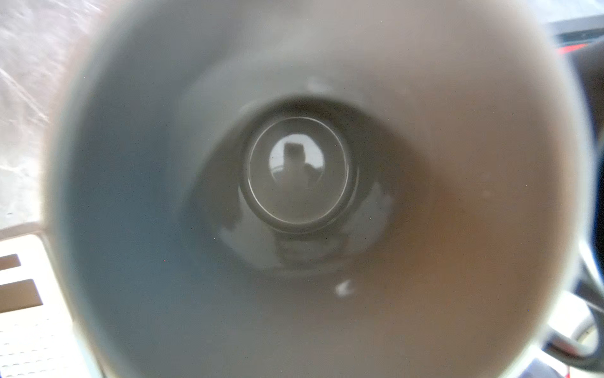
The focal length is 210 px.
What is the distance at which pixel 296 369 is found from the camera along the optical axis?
8.0cm

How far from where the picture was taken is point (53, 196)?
0.192 ft

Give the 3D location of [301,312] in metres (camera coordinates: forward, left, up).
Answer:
(0.081, 0.000, -0.043)

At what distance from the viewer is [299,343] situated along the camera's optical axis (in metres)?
0.068

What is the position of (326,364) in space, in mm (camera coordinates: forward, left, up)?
(75, -8, -56)

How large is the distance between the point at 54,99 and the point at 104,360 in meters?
0.197

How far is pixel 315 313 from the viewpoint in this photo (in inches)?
3.76

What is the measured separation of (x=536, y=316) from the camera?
0.208ft

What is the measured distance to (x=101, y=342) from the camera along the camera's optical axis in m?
0.056

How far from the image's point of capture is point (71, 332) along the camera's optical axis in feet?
0.566

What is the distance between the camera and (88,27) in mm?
145

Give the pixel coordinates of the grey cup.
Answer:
(295, 170)
